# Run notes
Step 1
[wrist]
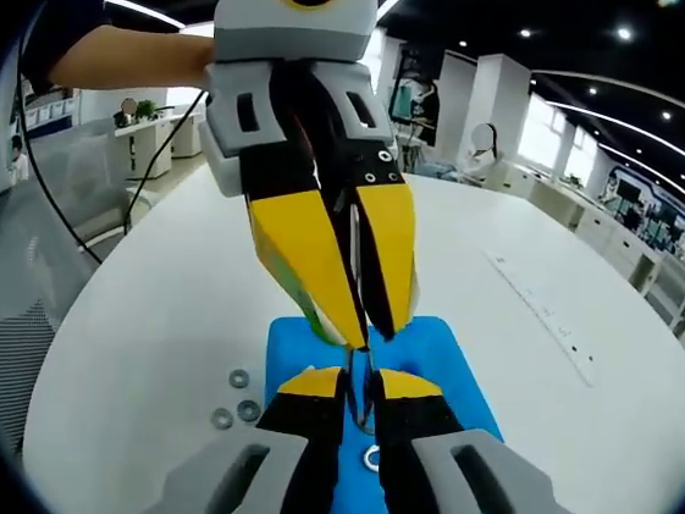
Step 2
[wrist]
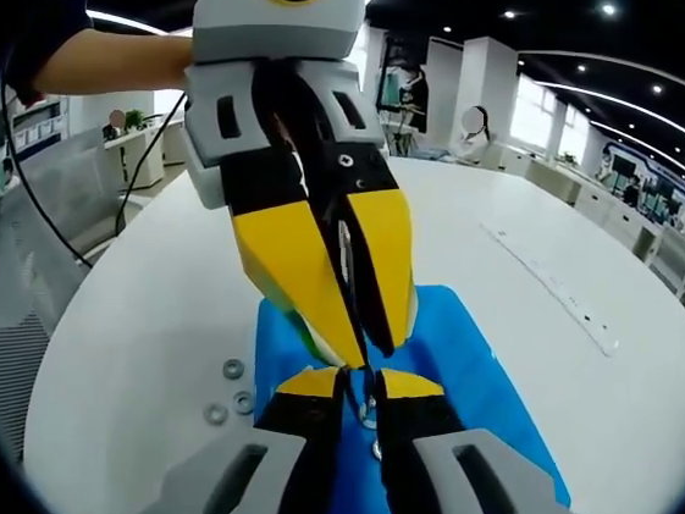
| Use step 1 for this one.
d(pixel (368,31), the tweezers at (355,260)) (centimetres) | 11.6 |
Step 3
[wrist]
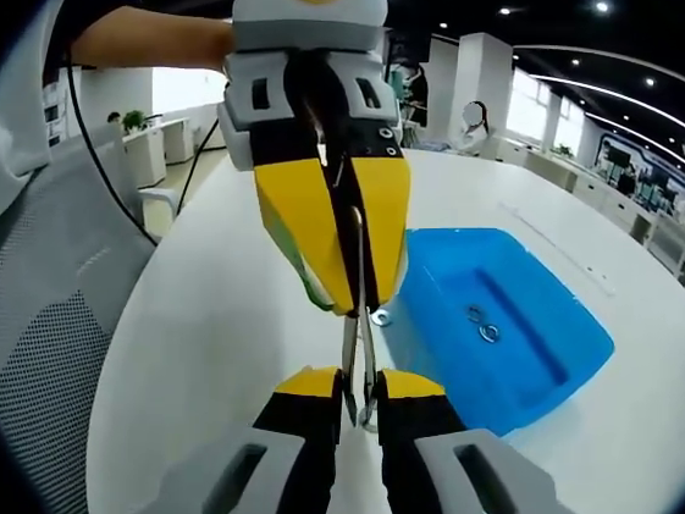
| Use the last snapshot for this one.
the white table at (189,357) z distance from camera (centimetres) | 15.2 |
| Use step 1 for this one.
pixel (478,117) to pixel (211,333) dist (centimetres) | 453.4 |
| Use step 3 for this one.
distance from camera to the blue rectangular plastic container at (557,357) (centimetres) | 14.7 |
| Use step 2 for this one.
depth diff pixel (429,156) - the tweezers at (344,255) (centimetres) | 191.7 |
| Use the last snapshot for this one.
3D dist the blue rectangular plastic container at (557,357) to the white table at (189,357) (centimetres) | 28.7 |
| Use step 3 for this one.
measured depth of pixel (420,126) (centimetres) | 228.8 |
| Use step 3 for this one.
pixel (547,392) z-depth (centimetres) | 12.8 |
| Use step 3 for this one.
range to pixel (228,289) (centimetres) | 21.3 |
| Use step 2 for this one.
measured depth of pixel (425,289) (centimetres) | 16.2 |
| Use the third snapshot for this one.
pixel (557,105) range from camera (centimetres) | 349.4 |
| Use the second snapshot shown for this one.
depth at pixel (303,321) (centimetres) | 6.6 |
